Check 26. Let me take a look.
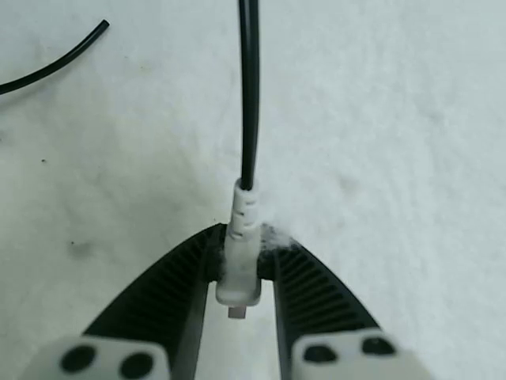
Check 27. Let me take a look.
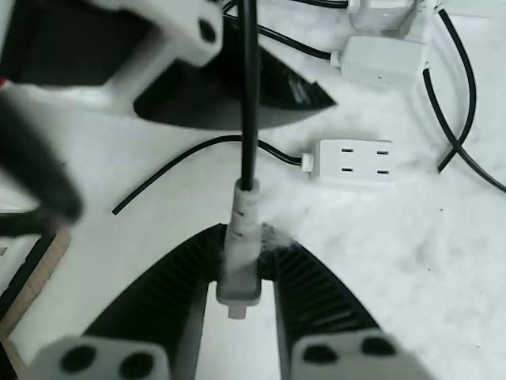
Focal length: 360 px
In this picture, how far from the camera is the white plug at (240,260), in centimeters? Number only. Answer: 12.1
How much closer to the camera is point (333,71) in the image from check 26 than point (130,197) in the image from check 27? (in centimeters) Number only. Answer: 4.2
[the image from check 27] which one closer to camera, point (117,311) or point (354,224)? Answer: point (117,311)
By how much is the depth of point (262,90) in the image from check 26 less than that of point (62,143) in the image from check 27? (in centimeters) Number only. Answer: 4.7
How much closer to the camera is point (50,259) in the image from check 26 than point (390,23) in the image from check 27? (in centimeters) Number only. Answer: 7.9
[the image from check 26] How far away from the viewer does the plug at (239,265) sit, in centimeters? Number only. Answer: 12.2
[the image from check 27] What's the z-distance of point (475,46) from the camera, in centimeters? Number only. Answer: 25.9
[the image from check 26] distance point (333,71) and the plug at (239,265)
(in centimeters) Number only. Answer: 10.2
